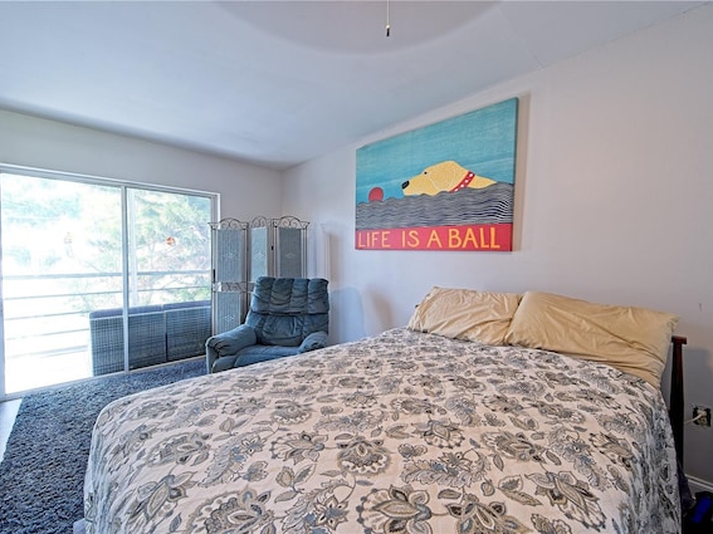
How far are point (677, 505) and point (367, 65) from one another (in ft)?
8.65

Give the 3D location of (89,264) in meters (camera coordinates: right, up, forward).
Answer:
(-2.70, 0.03, 3.17)

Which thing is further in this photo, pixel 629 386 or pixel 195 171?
pixel 195 171

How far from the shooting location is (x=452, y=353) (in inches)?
67.5

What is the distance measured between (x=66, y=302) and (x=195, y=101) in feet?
7.80

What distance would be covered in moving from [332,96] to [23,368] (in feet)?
12.2

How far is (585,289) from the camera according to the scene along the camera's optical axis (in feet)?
6.41

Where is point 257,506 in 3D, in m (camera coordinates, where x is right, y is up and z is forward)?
(-0.21, -0.51, 0.67)

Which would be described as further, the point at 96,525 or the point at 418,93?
the point at 418,93

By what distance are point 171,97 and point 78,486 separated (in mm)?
2600

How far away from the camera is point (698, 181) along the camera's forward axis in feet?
5.23

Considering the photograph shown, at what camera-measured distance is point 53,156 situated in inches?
113

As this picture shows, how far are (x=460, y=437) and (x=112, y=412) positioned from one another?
1.23 m

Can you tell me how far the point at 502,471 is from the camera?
778 millimetres

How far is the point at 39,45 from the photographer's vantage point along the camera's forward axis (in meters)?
1.80

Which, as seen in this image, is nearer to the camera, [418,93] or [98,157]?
[418,93]

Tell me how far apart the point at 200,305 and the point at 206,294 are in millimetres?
155

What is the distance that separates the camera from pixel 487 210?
2.33m

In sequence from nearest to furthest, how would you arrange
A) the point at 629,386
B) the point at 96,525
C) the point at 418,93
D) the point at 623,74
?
the point at 96,525 → the point at 629,386 → the point at 623,74 → the point at 418,93

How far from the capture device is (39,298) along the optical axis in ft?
9.72

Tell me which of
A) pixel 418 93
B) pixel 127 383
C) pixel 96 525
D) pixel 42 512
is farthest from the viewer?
pixel 127 383

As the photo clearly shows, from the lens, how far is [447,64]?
2023mm

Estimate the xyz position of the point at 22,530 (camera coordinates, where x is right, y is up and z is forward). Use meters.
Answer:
(-1.52, -1.20, 1.42)
